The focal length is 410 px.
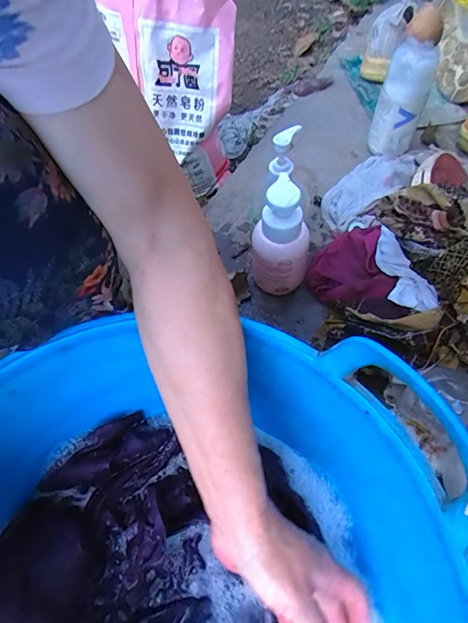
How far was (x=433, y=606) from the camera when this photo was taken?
259 mm

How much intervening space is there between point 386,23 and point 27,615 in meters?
0.987

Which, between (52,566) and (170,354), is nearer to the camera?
(170,354)

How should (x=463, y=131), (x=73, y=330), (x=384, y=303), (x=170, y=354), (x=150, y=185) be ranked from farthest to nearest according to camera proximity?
1. (x=463, y=131)
2. (x=384, y=303)
3. (x=73, y=330)
4. (x=170, y=354)
5. (x=150, y=185)

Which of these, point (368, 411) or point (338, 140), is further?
point (338, 140)

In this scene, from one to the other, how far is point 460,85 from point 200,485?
0.787 meters

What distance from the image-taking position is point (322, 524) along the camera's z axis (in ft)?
1.139

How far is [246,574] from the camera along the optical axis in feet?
0.876

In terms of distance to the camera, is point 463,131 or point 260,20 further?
point 260,20

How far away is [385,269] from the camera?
0.463 m

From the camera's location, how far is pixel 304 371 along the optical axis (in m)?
0.312

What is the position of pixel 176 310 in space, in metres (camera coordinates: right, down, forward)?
(-0.036, -0.001, 0.255)

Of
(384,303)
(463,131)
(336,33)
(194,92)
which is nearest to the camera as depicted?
(384,303)

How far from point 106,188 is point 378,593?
0.345m

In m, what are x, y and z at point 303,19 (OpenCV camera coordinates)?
(0.175, -0.737, 1.024)

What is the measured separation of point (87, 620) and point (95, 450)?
5.01 inches

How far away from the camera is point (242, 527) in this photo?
0.269 meters

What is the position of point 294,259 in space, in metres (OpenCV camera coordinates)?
(0.071, -0.060, 0.471)

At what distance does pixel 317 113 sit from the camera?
0.783 metres

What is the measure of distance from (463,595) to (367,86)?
783 mm

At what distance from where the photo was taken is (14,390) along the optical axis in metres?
0.322

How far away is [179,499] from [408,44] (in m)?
0.635

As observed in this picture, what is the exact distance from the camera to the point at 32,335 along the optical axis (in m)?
0.245
